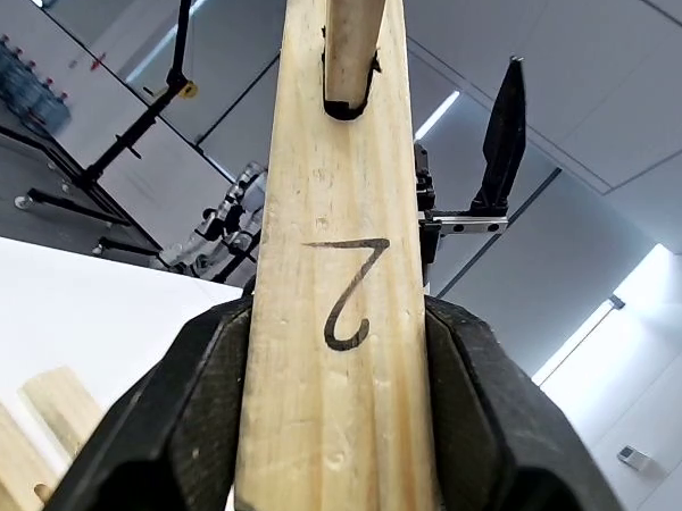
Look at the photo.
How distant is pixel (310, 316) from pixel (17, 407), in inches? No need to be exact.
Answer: 15 inches
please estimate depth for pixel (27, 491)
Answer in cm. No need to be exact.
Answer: 23 centimetres
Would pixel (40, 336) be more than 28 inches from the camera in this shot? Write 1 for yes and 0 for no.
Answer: 0
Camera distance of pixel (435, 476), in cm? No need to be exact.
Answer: 6 centimetres
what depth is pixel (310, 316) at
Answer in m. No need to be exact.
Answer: 0.08 metres
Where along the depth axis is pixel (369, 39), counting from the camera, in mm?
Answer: 86 millimetres
